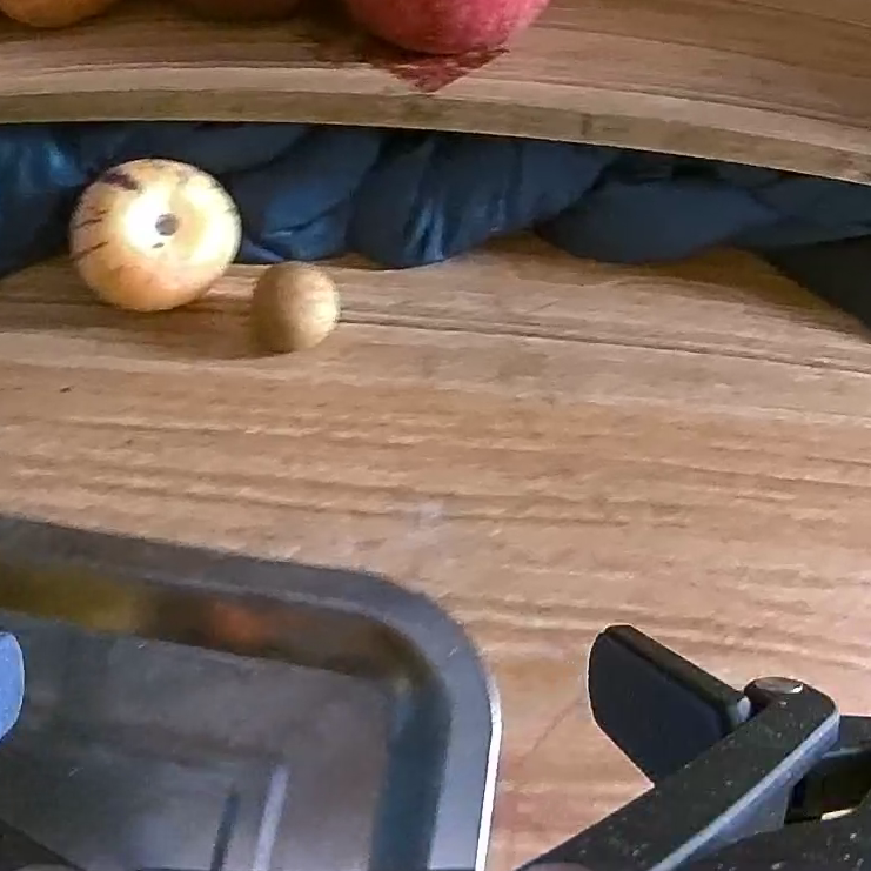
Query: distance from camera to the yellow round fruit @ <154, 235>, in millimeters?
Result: 254 mm
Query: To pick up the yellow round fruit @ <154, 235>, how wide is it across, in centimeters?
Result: 5 cm
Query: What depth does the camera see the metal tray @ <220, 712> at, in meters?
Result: 0.19 m
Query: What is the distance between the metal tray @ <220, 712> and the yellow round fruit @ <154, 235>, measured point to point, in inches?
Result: 5 in
